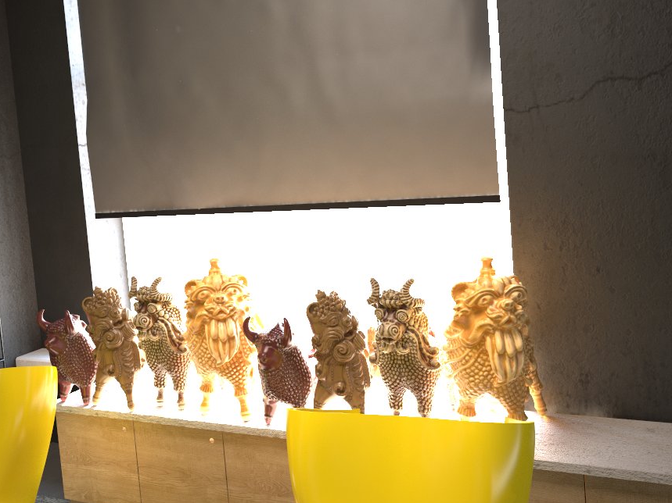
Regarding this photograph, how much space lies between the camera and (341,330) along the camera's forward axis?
2472 millimetres

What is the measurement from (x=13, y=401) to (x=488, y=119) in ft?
6.75

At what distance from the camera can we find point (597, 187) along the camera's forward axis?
2449 millimetres

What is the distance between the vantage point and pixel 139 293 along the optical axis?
2836 millimetres

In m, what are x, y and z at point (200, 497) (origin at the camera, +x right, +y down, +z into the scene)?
(-0.56, 1.01, 2.92)

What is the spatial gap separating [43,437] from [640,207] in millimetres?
2272

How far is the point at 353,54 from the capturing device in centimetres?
298

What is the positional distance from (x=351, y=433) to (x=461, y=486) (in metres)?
0.30

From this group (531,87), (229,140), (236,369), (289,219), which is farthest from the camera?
(289,219)

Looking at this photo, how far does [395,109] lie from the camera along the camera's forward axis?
2929 millimetres

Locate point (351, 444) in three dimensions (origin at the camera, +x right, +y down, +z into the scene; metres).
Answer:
(0.04, 0.49, 1.80)

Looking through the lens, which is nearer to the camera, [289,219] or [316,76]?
[316,76]

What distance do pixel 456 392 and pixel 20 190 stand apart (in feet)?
8.76

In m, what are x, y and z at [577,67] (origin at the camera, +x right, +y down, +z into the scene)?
(0.85, -0.65, 2.41)

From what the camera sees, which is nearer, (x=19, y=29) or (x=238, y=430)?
(x=238, y=430)

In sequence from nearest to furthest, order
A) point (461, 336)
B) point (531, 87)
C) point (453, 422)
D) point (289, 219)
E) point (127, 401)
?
point (453, 422) → point (461, 336) → point (531, 87) → point (127, 401) → point (289, 219)

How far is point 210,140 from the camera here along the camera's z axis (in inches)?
131

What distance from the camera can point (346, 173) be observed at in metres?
3.08

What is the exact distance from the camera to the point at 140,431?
3.01 metres

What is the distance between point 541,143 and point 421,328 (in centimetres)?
81

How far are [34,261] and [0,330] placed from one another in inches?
18.1

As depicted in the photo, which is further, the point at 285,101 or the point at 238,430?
the point at 285,101

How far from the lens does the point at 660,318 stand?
244 centimetres
